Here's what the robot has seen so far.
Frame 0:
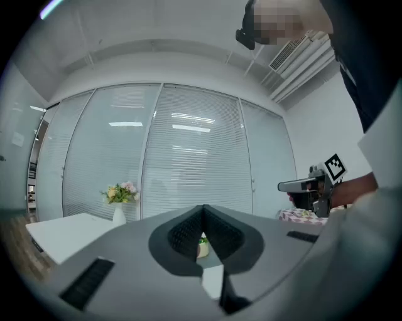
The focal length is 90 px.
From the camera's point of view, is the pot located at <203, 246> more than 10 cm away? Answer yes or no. Yes
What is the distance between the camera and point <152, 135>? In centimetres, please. Point <152, 135> appears at a camera distance of 75.2 cm.
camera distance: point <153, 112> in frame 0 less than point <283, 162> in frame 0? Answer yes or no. Yes
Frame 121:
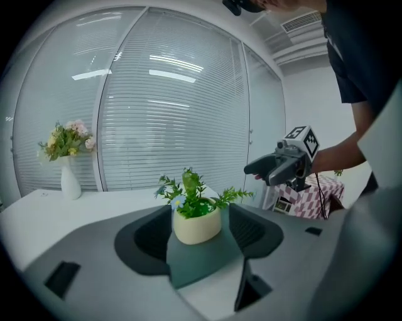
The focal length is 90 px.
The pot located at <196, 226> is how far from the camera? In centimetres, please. The pot located at <196, 226> appears at a camera distance of 16.2 cm.
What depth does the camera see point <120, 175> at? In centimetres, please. Seen from the camera, point <120, 175> lies at a depth of 39.2 cm.
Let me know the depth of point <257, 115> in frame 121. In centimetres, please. Point <257, 115> in frame 121 sits 76.2 cm from the camera.
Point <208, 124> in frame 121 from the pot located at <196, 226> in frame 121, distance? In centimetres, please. The direct distance between point <208, 124> in frame 121 and the pot located at <196, 226> in frame 121 works out to 52.9 cm.
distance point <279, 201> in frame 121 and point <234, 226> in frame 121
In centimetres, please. The distance from point <279, 201> in frame 121 to point <234, 226> in frame 121 is 199.0 cm.
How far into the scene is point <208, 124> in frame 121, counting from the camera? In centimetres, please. From the lens, point <208, 124> in frame 121 is about 55.6 cm away.
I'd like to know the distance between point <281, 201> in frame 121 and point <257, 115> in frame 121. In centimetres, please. In the real scene, point <281, 201> in frame 121 and point <257, 115> in frame 121 are separated by 158.8 cm, point to point.
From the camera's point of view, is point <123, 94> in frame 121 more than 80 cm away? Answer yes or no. No
